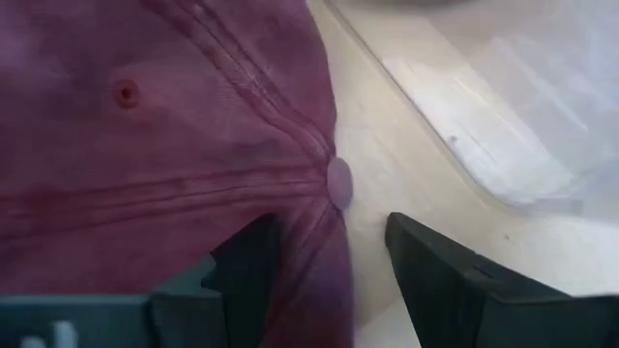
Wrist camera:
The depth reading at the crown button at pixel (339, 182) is 11.4 cm.
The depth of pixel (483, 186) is 11.3 cm.
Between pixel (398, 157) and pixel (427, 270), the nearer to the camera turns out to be pixel (427, 270).
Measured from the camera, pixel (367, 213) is 11.4 cm away.
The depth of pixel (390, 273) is 11.1 cm.
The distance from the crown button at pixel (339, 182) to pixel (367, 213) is 1.5 cm.
